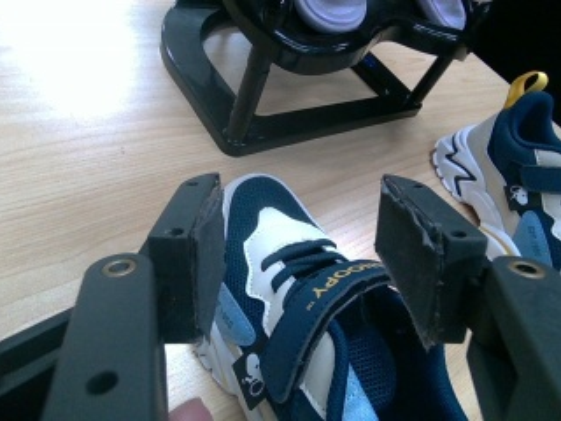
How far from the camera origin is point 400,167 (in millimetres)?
375

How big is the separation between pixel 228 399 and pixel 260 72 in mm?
200

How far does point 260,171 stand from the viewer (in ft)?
1.00

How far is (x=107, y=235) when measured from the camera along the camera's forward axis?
9.03 inches

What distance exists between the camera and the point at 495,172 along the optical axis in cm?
33.7

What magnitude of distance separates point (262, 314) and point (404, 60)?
1.537 ft

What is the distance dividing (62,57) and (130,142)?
10.6 centimetres

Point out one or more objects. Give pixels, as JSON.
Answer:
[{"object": "black shoe rack", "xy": [291, 79]}]

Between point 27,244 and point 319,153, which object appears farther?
point 319,153

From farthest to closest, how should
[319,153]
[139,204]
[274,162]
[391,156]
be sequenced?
[391,156]
[319,153]
[274,162]
[139,204]

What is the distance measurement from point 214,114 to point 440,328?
10.32 inches

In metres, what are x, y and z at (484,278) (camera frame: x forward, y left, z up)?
(0.076, -0.041, -0.013)

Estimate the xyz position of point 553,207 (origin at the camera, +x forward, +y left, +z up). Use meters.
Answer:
(0.305, -0.218, 0.002)

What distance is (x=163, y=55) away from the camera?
34.3 centimetres

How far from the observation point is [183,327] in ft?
0.28

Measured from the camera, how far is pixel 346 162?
351 mm

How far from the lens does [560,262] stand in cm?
29.7

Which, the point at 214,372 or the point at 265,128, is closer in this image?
the point at 214,372
